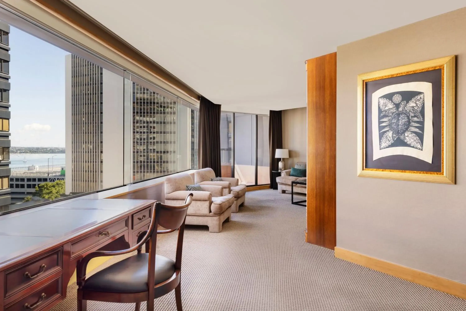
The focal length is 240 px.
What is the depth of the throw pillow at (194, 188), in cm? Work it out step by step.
Edge pixels: (186, 188), (201, 187)
Actual size ≈ 26.8 cm
Size in pixels = √((201 - 186)² + (188 - 187)²) = 15 px
Depth = focal length · actual size / size in pixels = 240 · 26.8 / 15 = 428.8 cm
